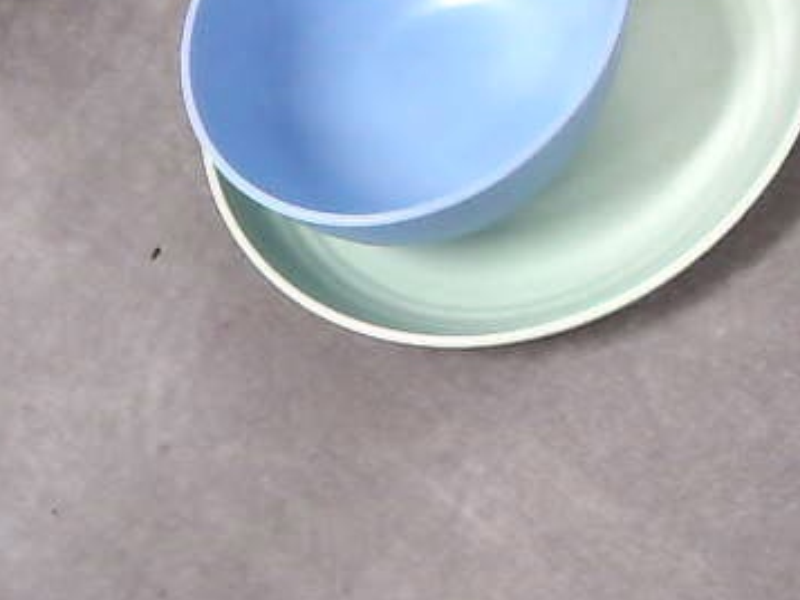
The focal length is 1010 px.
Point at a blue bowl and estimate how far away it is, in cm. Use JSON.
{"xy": [400, 66], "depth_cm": 35.1}
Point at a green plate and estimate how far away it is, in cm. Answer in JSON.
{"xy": [724, 48], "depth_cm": 32.2}
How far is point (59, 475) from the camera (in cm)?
35.4
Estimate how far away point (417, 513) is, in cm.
31.3
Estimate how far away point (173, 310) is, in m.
0.360
